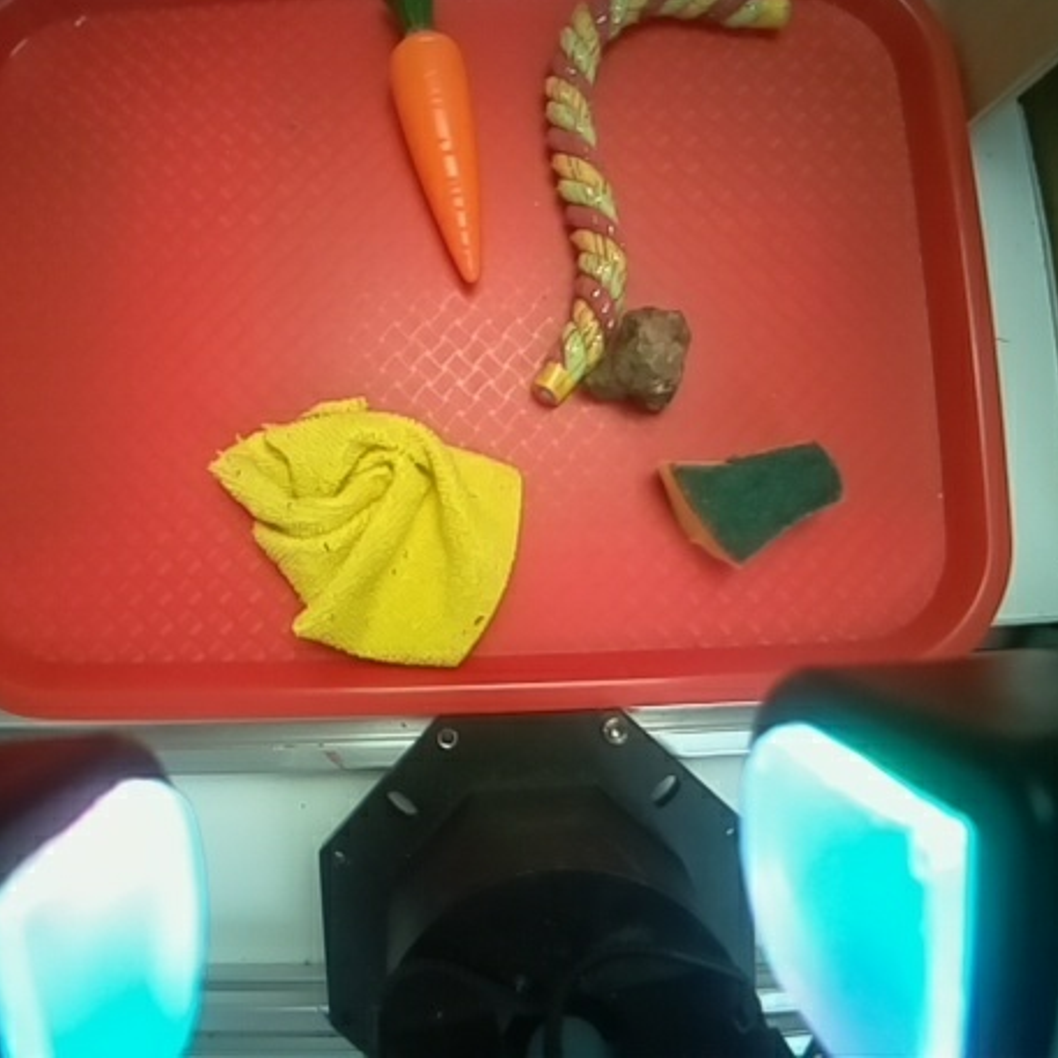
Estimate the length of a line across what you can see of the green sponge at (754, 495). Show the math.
Physical span ≈ 3.3 cm
Opposite edges: (748, 455), (763, 548)
Span in the image = sqrt((763 - 748)^2 + (548 - 455)^2) = 94 px
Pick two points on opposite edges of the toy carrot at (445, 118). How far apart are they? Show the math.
Physical span ≈ 2.7 cm
Opposite edges: (402, 126), (472, 114)
Span in the image = sqrt((472 - 402)^2 + (126 - 114)^2) = 71 px
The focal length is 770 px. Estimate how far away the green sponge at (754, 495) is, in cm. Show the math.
Depth = focal length * physical span / span in the image = 770 * 3.3 / 94 = 27.0 cm
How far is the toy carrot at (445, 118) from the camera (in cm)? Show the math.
Depth = focal length * physical span / span in the image = 770 * 2.7 / 71 = 29.3 cm
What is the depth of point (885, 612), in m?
0.293
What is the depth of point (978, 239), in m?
0.292
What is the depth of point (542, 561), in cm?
29.0
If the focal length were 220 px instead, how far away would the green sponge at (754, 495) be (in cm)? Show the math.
Depth = focal length * physical span / span in the image = 220 * 3.3 / 94 = 7.7 cm
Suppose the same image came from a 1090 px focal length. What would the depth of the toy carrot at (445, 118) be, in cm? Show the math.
Depth = focal length * physical span / span in the image = 1090 * 2.7 / 71 = 41.5 cm
